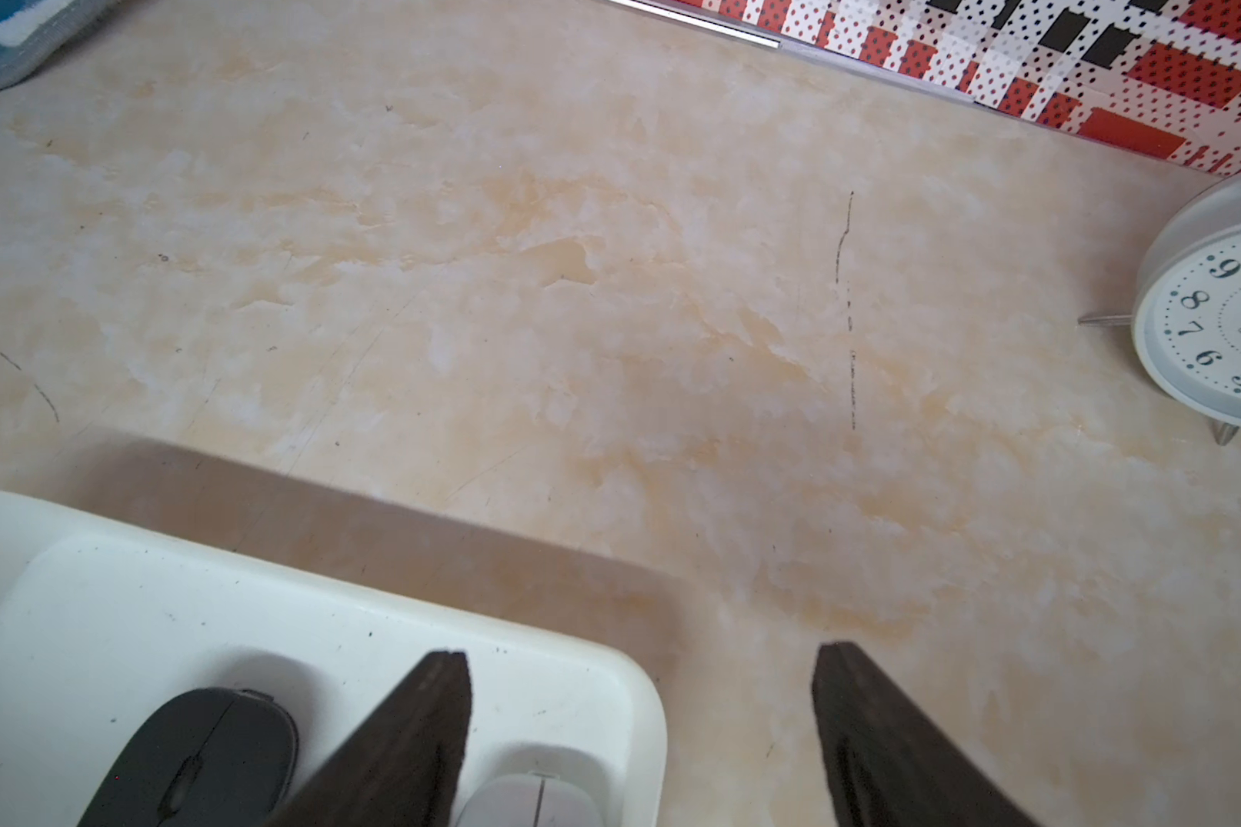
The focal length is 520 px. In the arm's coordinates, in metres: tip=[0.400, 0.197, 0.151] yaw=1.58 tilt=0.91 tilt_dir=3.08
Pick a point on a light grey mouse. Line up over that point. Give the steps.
Light grey mouse: pixel (531, 818)
Where the gripper would land: (604, 673)
Gap right in the picture ≈ -0.025 m
Gap up in the picture ≈ -0.042 m
Picture right, in the arm's axes = (cos(yaw), sin(yaw)) = (cos(1.58), sin(1.58)) = (-0.009, 1.000)
Picture up, in the arm's axes = (-sin(yaw), cos(yaw)) = (-1.000, -0.009)
Move = gap right * picture right + gap up * picture up = -0.025 * (-0.009, 1.000) + (-0.042) * (-1.000, -0.009) = (0.042, -0.025) m
Target = tip + move = (0.400, 0.197) + (0.042, -0.025) = (0.442, 0.172) m
Length of the move = sqrt(0.042^2 + (-0.025)^2) = 0.049 m
Lined up to begin with (within 0.02 m)? 0.049 >= 0.02, so no
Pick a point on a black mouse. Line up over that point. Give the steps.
Black mouse: pixel (197, 780)
Where the gripper would land: (604, 673)
Gap right in the picture ≈ -0.133 m
Gap up in the picture ≈ -0.030 m
Picture right, in the arm's axes = (cos(yaw), sin(yaw)) = (cos(1.58), sin(1.58)) = (-0.009, 1.000)
Picture up, in the arm's axes = (-sin(yaw), cos(yaw)) = (-1.000, -0.009)
Move = gap right * picture right + gap up * picture up = -0.133 * (-0.009, 1.000) + (-0.030) * (-1.000, -0.009) = (0.031, -0.133) m
Target = tip + move = (0.400, 0.197) + (0.031, -0.133) = (0.431, 0.064) m
Length of the move = sqrt(0.031^2 + (-0.133)^2) = 0.137 m
Lined up to begin with (within 0.02 m)? 0.137 >= 0.02, so no
